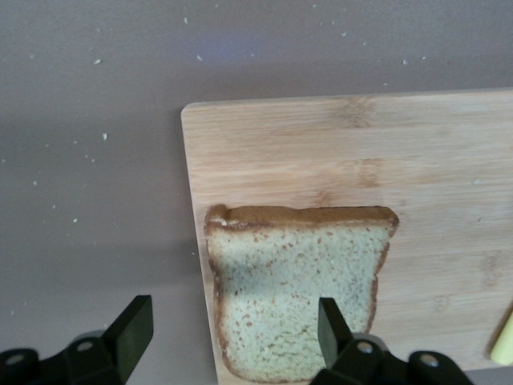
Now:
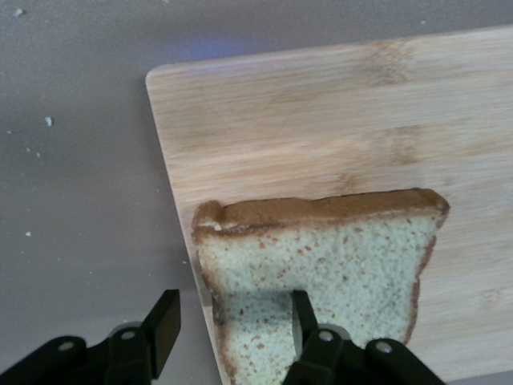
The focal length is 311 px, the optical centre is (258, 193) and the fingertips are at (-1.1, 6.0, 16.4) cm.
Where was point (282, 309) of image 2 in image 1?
[269, 293]
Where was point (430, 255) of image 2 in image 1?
[385, 258]
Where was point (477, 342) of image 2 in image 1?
[431, 341]
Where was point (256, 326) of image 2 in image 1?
[247, 306]
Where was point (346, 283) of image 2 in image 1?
[319, 276]
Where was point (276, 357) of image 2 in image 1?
[261, 335]
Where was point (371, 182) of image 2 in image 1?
[342, 199]
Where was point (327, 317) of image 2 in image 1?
[303, 303]
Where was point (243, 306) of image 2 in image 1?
[238, 288]
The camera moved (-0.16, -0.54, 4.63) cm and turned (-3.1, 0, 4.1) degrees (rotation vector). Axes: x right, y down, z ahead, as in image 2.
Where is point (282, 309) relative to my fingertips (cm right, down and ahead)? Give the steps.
Same point in image 1: (269, 293)
Lens distortion: small
Corrected for the turn = (269, 293) rotated by (3.1, 0, -4.1) degrees = (275, 274)
Parallax in y = 274 − 309 = -35 px
Pixels from centre = 274 − 193 = 81 px
Depth = (focal length × move down − pixels from centre × move ahead) ÷ parallax = (311 × (-0.54) − 81 × 4.63) ÷ (-35) = (-167.94 − 375.03) ÷ (-35) = -542.97 ÷ (-35) = 15.5 cm
Right of the camera = (x − centre x) × depth ÷ focal length = (282 − 258) × 15.5 ÷ 311 = 1.2 cm
Down from the camera = (y − centre y) × depth ÷ focal length = (309 − 193) × 15.5 ÷ 311 = 5.8 cm
Offset = (right, down, depth) − fingertips = (1.2, 5.8, 15.5) − (-1.1, 6.0, 16.4) = (2.3, -0.2, -0.9) cm
Between the fingers? maybe
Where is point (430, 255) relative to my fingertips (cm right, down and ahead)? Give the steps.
Same point in image 1: (385, 258)
Lens distortion: small
Corrected for the turn = (385, 258) rotated by (3.1, 0, -4.1) degrees = (388, 232)
Parallax in x = 388 − 430 = -42 px
Pixels from centre = 388 − 258 = 130 px
Depth = (focal length × move right − pixels from centre × move ahead) ÷ parallax = (311 × (-0.16) − 130 × 4.63) ÷ (-42) = (-49.76 − 601.9) ÷ (-42) = -651.66 ÷ (-42) = 15.5 cm
Right of the camera = (x − centre x) × depth ÷ focal length = (430 − 258) × 15.5 ÷ 311 = 8.6 cm
Down from the camera = (y − centre y) × depth ÷ focal length = (255 − 193) × 15.5 ÷ 311 = 3.1 cm
Offset = (right, down, depth) − fingertips = (8.6, 3.1, 15.5) − (-1.1, 6.0, 16.4) = (9.7, -2.9, -0.9) cm
Between the fingers? no
